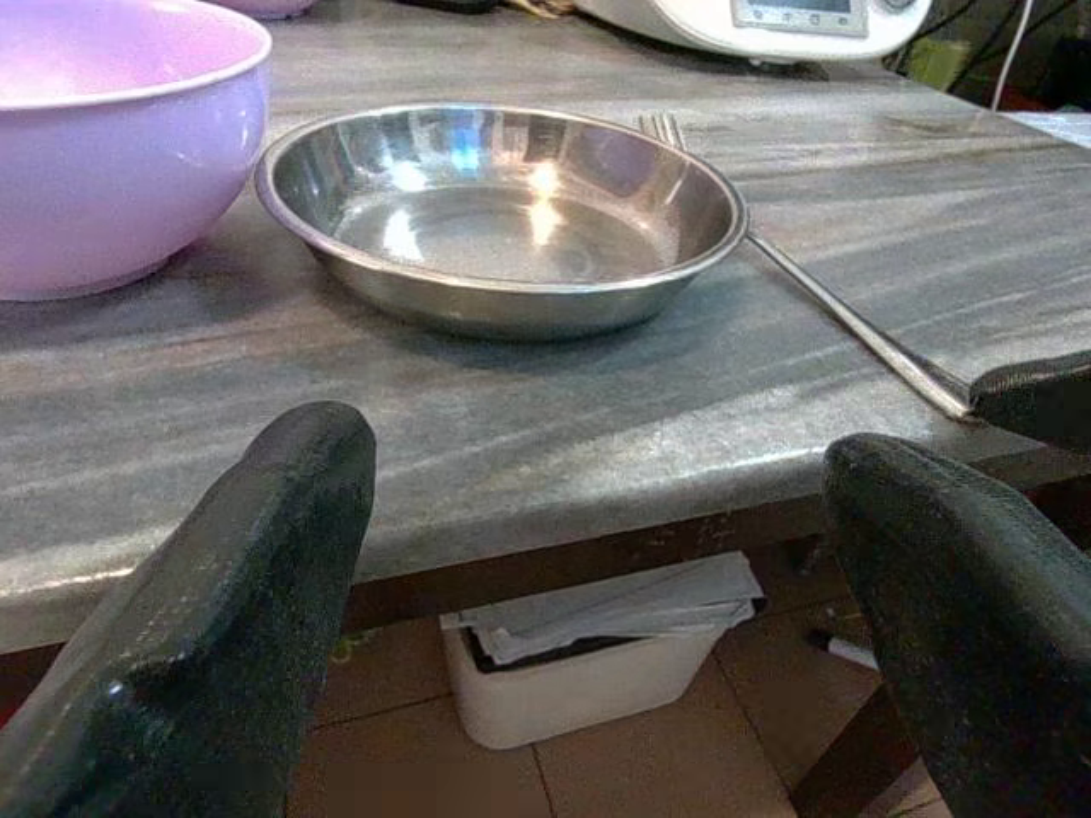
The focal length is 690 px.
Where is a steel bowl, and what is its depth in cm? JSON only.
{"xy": [474, 220], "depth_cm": 26.3}
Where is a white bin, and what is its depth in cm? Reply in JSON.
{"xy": [495, 697], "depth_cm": 74.9}
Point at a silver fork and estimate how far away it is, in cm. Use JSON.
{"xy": [945, 391], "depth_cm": 21.6}
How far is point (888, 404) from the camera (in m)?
0.210
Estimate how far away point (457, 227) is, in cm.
25.8
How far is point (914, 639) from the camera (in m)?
0.077
